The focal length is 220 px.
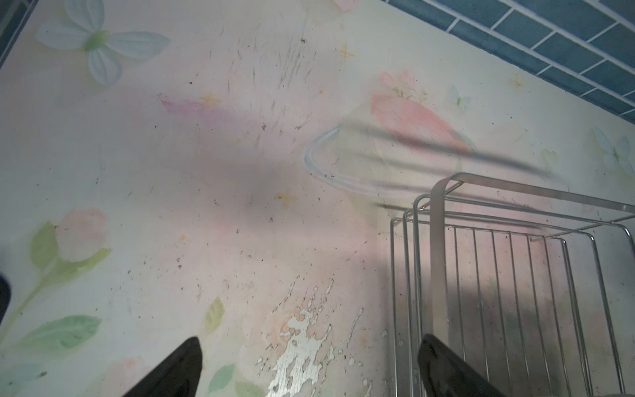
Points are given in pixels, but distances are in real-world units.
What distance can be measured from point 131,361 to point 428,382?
24.0 cm

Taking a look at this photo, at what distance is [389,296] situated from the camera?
0.871 ft

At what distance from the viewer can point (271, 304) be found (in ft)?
0.76

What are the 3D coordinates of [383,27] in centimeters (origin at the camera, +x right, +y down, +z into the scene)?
(11.4, -27.1, 34.1)

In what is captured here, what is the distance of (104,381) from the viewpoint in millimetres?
190

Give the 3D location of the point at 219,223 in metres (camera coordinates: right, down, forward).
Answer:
(-0.094, 0.007, 0.234)

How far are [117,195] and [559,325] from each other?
23.01 inches

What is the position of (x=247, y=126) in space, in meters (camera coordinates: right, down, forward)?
(-0.072, -0.098, 0.260)

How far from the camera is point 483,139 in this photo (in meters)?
0.35

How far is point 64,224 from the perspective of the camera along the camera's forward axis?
20.3 cm

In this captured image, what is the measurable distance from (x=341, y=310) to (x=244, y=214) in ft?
0.48

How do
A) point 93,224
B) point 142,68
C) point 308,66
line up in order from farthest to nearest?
point 308,66 > point 142,68 > point 93,224

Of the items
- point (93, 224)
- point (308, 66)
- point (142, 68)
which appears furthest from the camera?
point (308, 66)

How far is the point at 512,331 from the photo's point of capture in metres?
0.30

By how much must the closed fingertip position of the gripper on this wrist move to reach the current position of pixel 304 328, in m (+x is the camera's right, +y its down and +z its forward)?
(-0.004, 0.059, 0.142)

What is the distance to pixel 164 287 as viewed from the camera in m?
0.21

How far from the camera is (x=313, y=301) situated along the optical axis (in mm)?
243

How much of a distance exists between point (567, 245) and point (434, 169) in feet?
0.85

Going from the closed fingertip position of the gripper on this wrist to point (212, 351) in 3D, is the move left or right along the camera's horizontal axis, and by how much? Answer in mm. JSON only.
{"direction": "left", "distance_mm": 91}

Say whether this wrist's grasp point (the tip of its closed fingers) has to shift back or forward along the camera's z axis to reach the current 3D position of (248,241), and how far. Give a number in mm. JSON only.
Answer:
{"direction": "forward", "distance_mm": 144}

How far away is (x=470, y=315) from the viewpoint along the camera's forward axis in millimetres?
288

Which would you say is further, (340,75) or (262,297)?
(340,75)

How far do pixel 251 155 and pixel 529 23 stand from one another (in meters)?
0.51

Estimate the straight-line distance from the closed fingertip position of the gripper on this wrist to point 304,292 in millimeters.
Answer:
151

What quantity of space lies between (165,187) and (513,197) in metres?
0.48

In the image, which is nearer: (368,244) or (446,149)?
(368,244)

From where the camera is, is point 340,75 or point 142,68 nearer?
point 142,68
